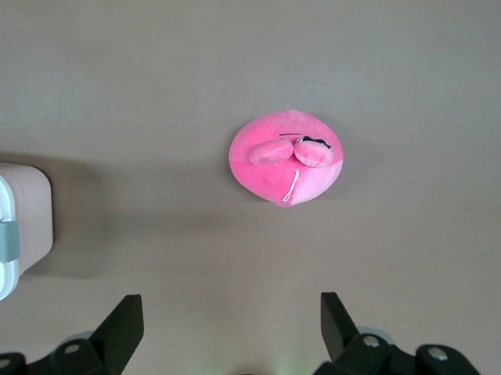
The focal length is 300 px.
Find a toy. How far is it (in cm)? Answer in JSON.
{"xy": [283, 155], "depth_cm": 40.5}
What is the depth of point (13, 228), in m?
0.471
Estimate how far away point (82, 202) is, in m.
0.611
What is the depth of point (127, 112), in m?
0.571
